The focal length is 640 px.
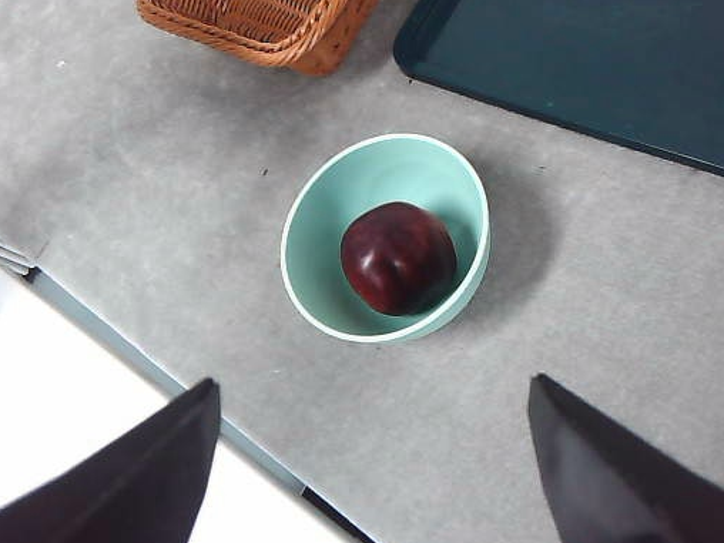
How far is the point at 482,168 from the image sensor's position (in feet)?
1.281

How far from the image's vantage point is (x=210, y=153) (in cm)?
49.4

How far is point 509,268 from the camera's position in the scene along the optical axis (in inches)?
14.24

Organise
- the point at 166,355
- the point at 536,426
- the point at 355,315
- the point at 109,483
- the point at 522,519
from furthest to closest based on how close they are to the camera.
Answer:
1. the point at 166,355
2. the point at 355,315
3. the point at 522,519
4. the point at 536,426
5. the point at 109,483

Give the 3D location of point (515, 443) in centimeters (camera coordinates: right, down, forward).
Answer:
(7.8, 8.7, 32.9)

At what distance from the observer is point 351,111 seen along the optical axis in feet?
1.474

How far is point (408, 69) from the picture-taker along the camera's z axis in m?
0.434

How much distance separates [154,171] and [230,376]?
0.193 meters

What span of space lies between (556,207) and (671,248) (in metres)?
0.064

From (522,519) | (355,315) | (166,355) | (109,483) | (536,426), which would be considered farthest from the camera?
(166,355)

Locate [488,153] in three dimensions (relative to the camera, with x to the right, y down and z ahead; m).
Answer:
(0.078, -0.073, 0.393)

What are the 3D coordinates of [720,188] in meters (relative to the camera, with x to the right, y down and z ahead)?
(0.184, -0.043, 0.328)

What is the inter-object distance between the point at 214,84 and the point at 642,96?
32.5 centimetres

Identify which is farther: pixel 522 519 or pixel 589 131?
pixel 589 131

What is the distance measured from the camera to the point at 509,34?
0.412 metres

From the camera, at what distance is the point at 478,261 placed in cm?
31.1

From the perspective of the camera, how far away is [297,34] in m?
0.407

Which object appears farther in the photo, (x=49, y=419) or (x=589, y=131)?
(x=49, y=419)

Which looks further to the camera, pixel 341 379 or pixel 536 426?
pixel 341 379

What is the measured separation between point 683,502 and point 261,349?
351 mm

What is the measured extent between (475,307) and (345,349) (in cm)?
8.3

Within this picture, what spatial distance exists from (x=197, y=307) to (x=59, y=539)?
1.248 ft

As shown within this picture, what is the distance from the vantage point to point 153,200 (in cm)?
50.1
